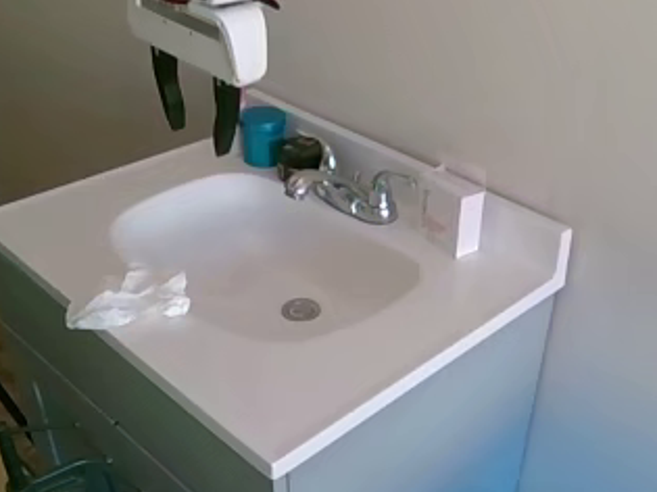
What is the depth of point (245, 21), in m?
0.79
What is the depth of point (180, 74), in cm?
92.7
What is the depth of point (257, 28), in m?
0.81
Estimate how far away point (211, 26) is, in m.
0.81
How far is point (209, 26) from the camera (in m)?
0.82
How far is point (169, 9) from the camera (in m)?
0.85
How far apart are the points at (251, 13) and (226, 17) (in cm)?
2.9
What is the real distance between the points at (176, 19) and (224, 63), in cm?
8.1
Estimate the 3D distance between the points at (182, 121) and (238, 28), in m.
0.20
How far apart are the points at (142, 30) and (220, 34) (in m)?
0.14
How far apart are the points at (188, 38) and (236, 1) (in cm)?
8.0
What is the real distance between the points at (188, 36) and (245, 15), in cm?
8.3
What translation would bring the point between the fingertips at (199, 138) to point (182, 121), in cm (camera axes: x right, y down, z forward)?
-2.4, -2.4, 2.1
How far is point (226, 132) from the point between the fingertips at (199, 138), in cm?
5.8
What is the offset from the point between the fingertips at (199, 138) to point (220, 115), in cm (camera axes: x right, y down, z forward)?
3.7, -1.1, -6.4
